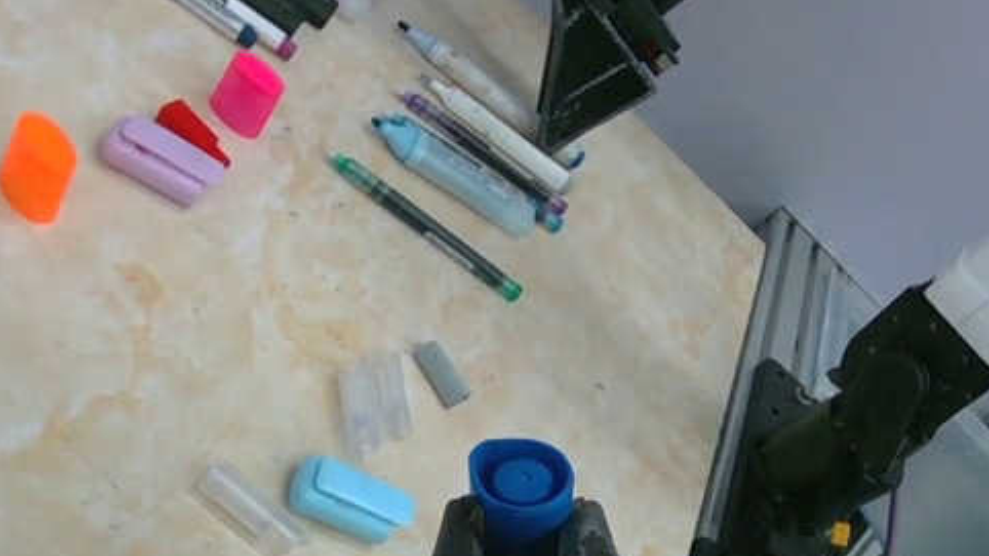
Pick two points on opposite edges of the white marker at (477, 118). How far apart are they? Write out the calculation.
Physical size ≈ 10.6 cm
Edges: (422, 76), (565, 185)
Size in pixels = √((565 − 422)² + (185 − 76)²) = 180 px
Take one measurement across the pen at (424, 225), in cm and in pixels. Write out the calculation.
Physical size ≈ 11.7 cm
Edges: (332, 156), (519, 296)
Size in pixels = √((519 − 332)² + (296 − 156)²) = 234 px
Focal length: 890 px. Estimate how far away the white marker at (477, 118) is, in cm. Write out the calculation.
Depth = focal length × physical size ÷ size in pixels = 890 × 10.6 ÷ 180 = 52.4 cm
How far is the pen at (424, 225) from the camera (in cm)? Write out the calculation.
Depth = focal length × physical size ÷ size in pixels = 890 × 11.7 ÷ 234 = 44.5 cm
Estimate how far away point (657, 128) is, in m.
0.750
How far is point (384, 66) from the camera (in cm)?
50.6
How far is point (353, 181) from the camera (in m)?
0.439
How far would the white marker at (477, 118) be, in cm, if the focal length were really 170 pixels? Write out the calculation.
Depth = focal length × physical size ÷ size in pixels = 170 × 10.6 ÷ 180 = 10.0 cm
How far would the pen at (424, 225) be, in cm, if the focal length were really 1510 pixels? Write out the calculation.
Depth = focal length × physical size ÷ size in pixels = 1510 × 11.7 ÷ 234 = 75.5 cm
